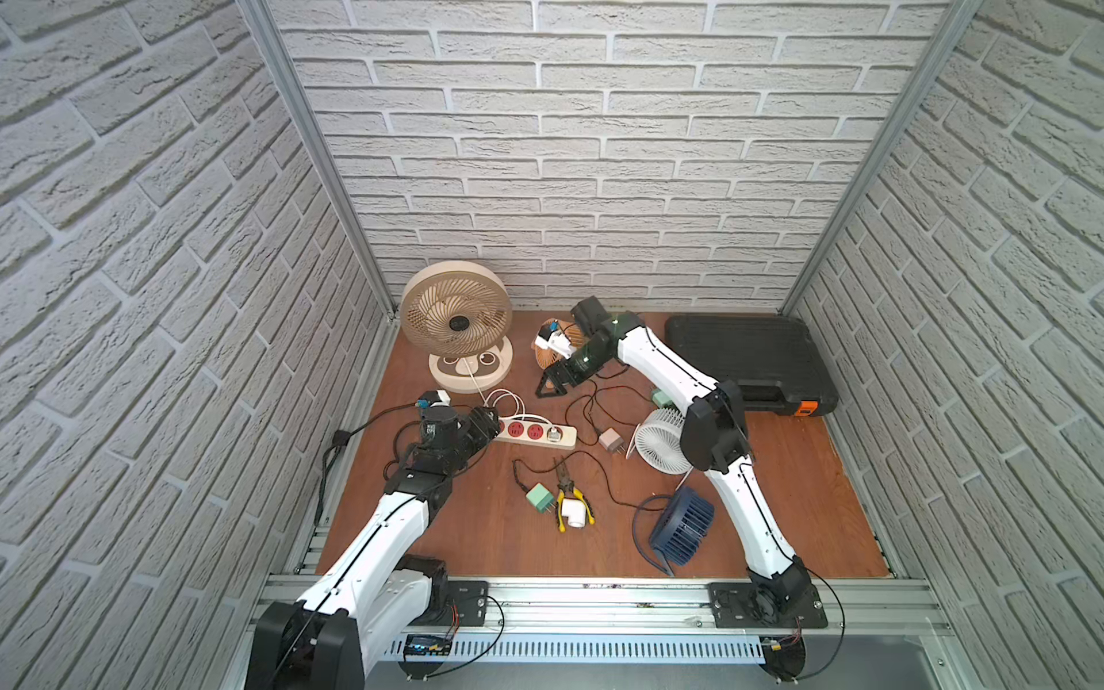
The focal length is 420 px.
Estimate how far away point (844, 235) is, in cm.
101.6
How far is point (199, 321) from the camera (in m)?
0.612
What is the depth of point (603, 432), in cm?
96.2
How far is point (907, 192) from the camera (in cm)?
83.4
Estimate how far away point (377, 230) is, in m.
1.065
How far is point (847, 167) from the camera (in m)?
0.931
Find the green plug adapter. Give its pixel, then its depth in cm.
(539, 496), 85.8 cm
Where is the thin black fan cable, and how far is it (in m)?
(526, 489), 0.878 m
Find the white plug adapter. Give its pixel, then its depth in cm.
(574, 509), 84.2 cm
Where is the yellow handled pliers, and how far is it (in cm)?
(565, 487), 88.5 cm
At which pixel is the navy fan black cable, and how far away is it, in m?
(659, 495), 0.886 m
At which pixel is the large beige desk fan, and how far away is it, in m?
(459, 313), 0.871 m
